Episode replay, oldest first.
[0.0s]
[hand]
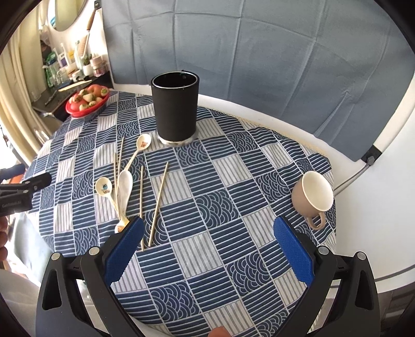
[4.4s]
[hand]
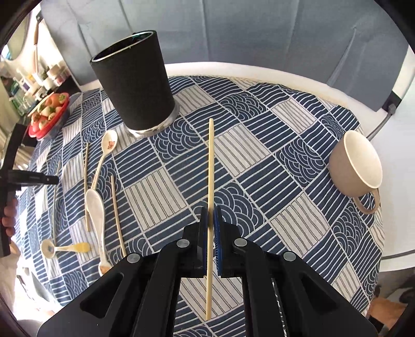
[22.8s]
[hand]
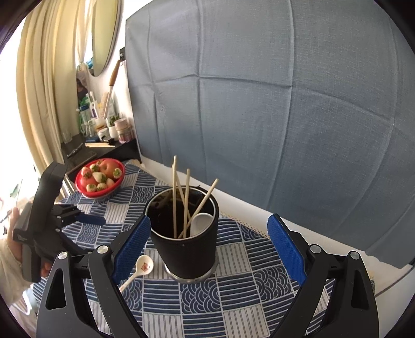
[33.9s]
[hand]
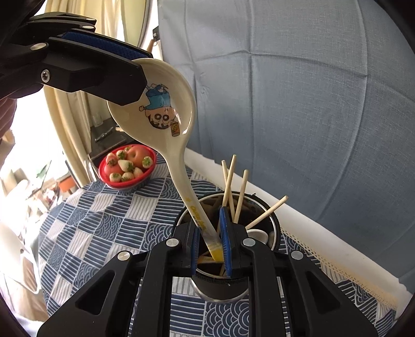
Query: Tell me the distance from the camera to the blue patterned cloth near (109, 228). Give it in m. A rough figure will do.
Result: 0.33
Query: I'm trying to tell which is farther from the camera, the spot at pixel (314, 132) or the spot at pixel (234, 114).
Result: spot at pixel (234, 114)
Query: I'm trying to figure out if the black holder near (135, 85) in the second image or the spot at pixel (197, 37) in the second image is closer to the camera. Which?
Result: black holder near (135, 85) in the second image
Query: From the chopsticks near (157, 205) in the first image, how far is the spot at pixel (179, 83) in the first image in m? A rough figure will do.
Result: 0.29
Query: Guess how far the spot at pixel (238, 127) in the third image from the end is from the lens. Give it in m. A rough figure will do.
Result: 0.26
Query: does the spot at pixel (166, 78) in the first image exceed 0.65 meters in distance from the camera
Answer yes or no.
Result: no
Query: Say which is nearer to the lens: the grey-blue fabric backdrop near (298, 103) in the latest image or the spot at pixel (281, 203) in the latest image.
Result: spot at pixel (281, 203) in the latest image
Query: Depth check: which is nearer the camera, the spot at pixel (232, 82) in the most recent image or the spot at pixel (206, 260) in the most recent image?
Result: spot at pixel (206, 260) in the most recent image
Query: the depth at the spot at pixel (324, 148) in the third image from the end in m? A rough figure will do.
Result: 0.23
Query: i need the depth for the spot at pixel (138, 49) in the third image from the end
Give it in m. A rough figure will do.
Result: 0.14
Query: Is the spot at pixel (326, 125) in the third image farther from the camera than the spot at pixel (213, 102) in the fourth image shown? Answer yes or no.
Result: no
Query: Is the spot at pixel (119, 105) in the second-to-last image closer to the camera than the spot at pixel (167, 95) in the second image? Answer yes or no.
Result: no
